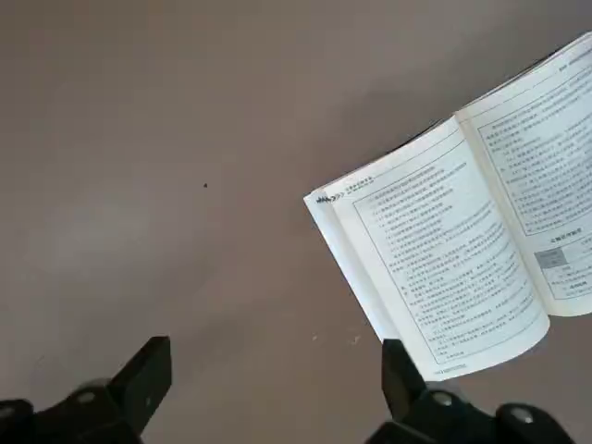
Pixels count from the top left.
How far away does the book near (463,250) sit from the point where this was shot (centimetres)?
Maybe 33.0 cm.
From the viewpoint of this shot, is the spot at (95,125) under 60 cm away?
Yes
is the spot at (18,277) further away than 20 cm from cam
Yes
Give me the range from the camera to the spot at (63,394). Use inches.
15.1 in.
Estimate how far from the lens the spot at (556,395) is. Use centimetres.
The camera is 40.6 cm from the spot at (556,395).
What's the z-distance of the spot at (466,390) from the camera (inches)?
15.8 in, roughly.
